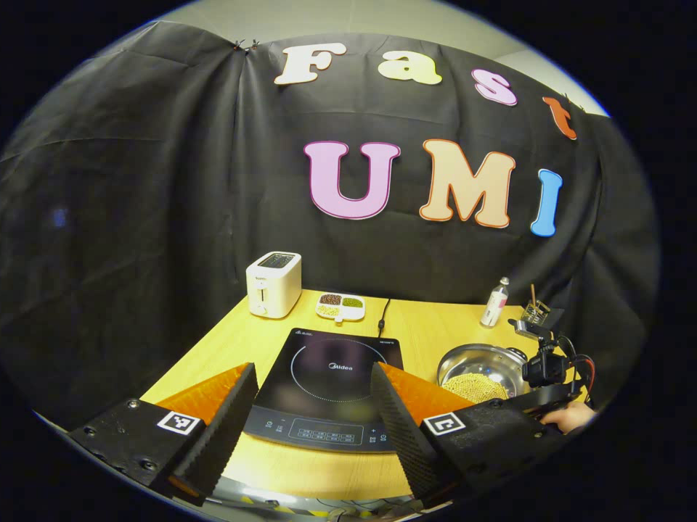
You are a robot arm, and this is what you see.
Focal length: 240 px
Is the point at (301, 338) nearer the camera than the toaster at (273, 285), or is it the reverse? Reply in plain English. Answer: Should be the point at (301, 338).
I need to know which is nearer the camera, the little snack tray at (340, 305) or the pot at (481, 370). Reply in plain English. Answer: The pot is closest.
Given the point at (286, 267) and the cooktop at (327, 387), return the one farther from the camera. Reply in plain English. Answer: The point at (286, 267), I'd say.
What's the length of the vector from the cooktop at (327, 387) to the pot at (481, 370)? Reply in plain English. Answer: It comes to 34.3 centimetres.
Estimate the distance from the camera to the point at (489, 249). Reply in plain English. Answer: The camera is 72.2 centimetres from the point at (489, 249).
